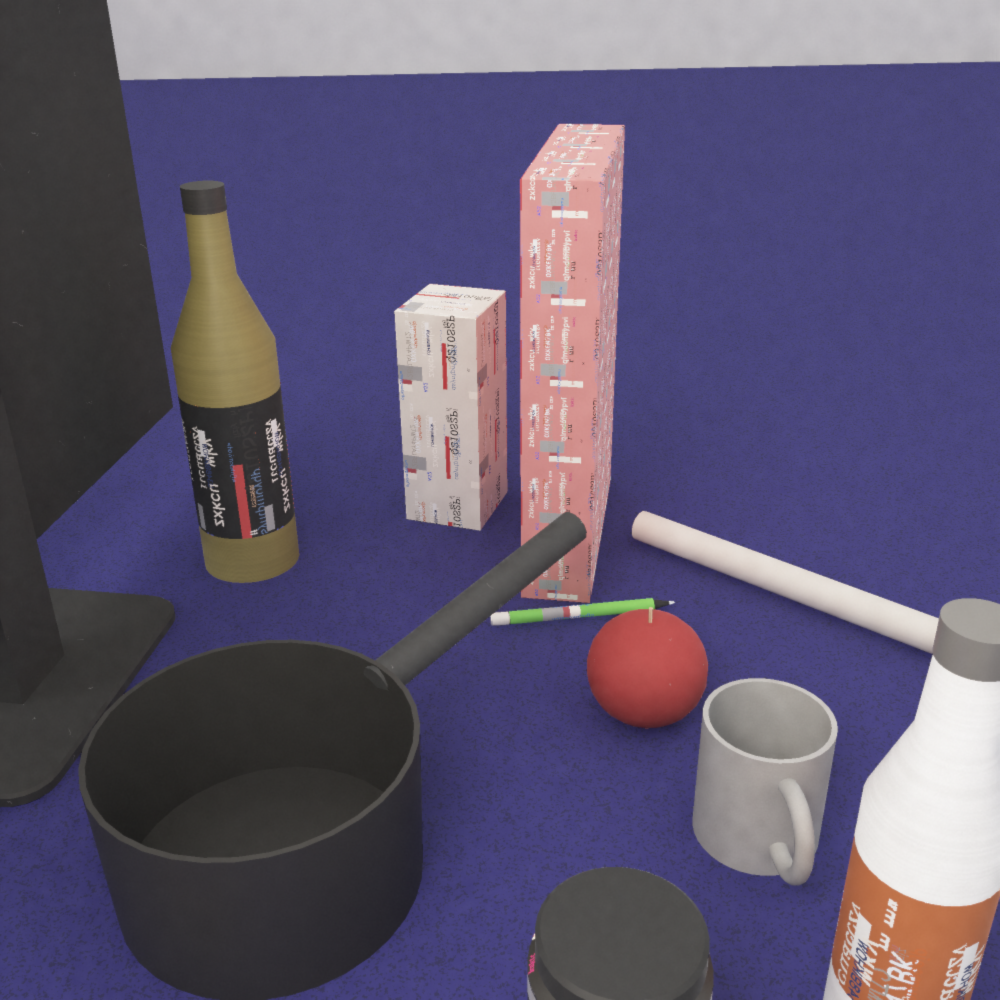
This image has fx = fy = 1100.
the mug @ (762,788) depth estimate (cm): 57.1
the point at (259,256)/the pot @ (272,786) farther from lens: point at (259,256)
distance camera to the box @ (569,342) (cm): 74.2
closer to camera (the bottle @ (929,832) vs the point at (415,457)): bottle @ (929,832)
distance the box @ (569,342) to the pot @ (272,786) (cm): 34.3
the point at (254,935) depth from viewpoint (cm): 51.1
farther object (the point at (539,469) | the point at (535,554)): point at (539,469)
